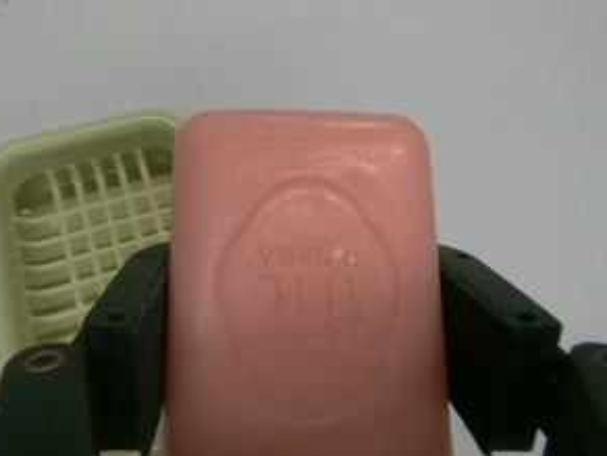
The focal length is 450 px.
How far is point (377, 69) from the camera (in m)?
0.228
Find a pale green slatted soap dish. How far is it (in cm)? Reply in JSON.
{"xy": [69, 190], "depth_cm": 17.6}
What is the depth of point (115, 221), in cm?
17.3
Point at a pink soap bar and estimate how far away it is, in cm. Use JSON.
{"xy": [306, 404], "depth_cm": 7.6}
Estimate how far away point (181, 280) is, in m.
0.081
